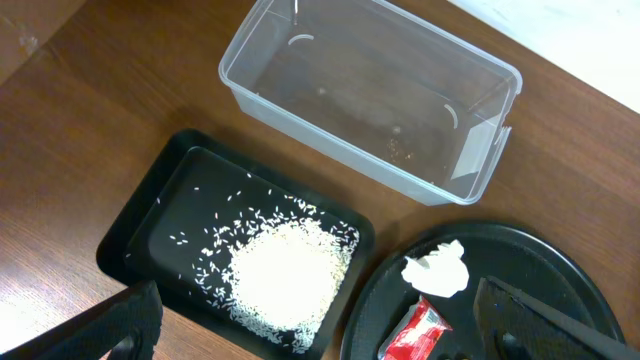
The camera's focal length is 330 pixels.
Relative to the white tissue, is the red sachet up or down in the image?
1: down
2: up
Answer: 1
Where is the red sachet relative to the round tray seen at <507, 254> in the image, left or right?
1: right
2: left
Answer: 2
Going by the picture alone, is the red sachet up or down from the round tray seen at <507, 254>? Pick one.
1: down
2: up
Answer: 1
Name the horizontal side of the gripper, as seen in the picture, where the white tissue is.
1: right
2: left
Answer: 1
